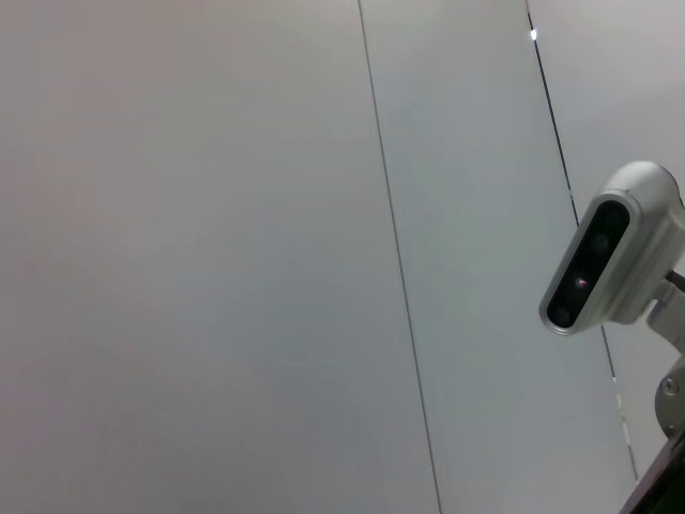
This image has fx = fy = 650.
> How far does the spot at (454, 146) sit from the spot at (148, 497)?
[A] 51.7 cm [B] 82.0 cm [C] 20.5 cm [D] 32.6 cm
[A]
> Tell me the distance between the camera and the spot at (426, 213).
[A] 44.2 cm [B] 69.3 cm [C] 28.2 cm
[B]
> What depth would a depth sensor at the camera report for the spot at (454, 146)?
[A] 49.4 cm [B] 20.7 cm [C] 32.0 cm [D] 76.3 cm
[D]
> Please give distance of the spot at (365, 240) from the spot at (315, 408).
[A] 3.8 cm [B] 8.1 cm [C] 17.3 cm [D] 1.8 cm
[C]
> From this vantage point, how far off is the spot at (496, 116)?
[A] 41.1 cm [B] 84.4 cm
[B]
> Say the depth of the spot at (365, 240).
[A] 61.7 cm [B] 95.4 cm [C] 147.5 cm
[A]
